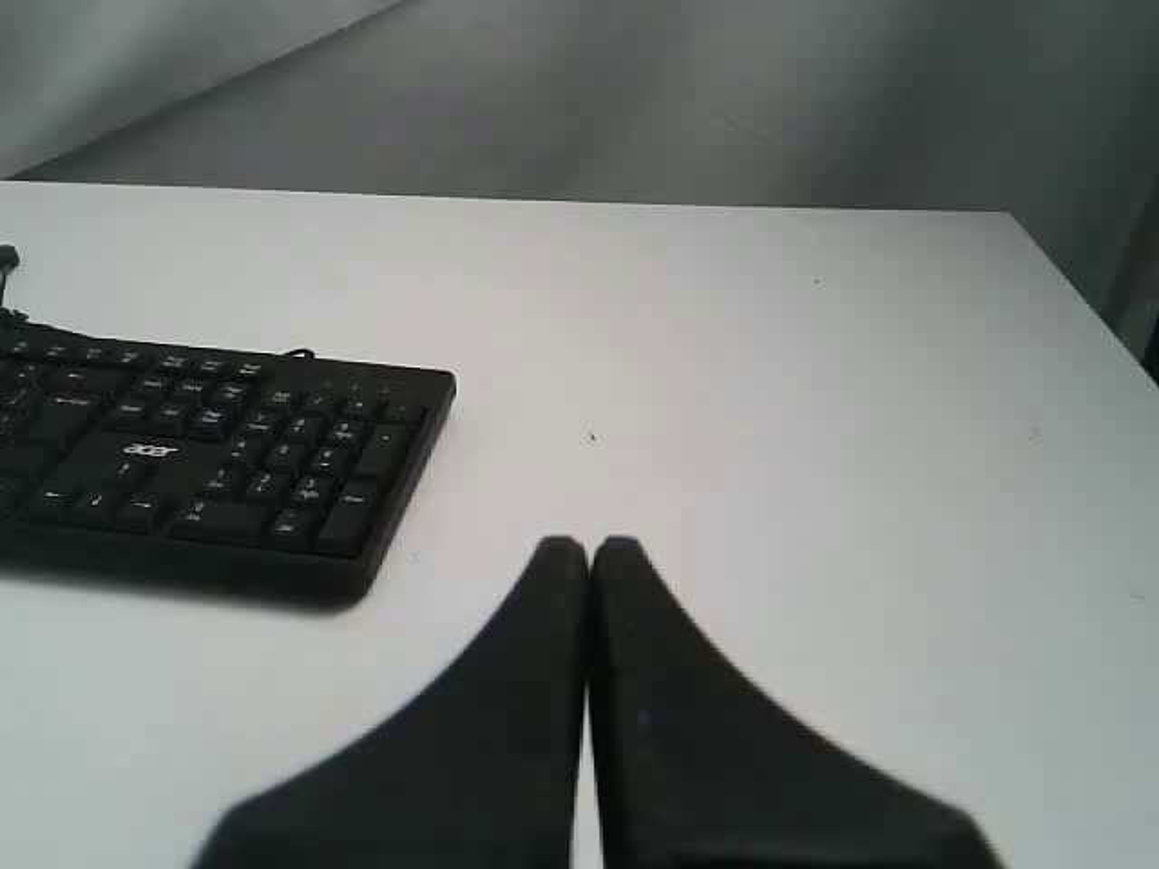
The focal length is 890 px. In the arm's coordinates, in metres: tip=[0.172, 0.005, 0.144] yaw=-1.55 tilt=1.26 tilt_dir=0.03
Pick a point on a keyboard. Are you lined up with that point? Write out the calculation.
Keyboard: pixel (171, 466)
Where the gripper would land if lowered vertically: below the picture
Gap right in the picture: about -0.170 m
Gap up in the picture: about 0.206 m
Picture right, in the arm's axes = (cos(yaw), sin(yaw)) = (cos(-1.55), sin(-1.55)) = (0.021, -1.000)
Picture up, in the arm's axes = (-sin(yaw), cos(yaw)) = (1.000, 0.021)
Move = gap right * picture right + gap up * picture up = -0.170 * (0.021, -1.000) + 0.206 * (1.000, 0.021) = (0.202, 0.174) m
Goal = tip + move = (0.172, 0.005) + (0.202, 0.174) = (0.374, 0.179) m
Length of the move = sqrt(0.202^2 + 0.174^2) = 0.267 m
Lined up (within 0.02 m)? 0.267 >= 0.02, so no
